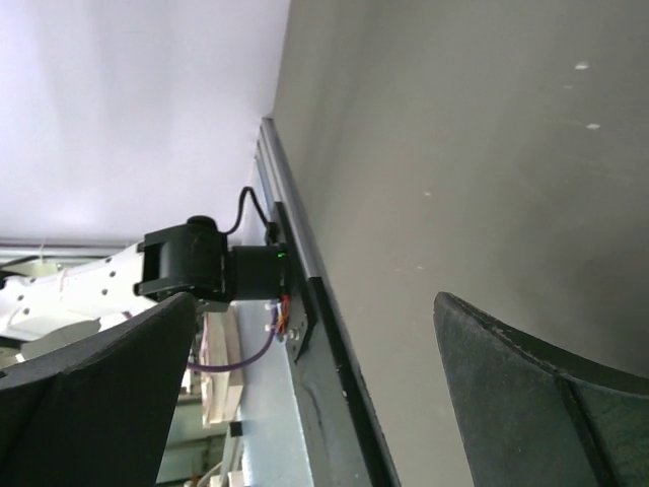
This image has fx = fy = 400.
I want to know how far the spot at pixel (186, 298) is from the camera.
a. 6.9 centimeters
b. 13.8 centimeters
b.
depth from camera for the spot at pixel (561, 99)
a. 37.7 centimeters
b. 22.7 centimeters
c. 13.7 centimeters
c.
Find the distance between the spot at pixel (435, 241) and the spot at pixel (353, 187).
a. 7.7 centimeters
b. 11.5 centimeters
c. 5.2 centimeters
b.
